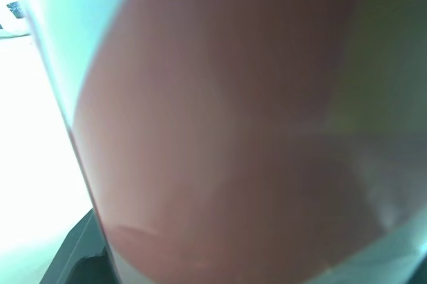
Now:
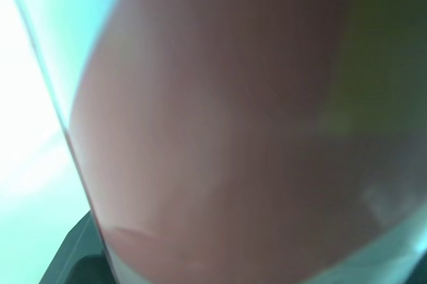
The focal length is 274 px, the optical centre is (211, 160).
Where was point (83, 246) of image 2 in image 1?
on the gripper
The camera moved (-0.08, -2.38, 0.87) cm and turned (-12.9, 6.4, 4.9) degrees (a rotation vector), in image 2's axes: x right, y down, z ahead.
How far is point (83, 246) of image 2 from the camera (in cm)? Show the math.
Same point in image 1: it moves with the camera, so can't triangulate
Depth ≈ 6.5 cm
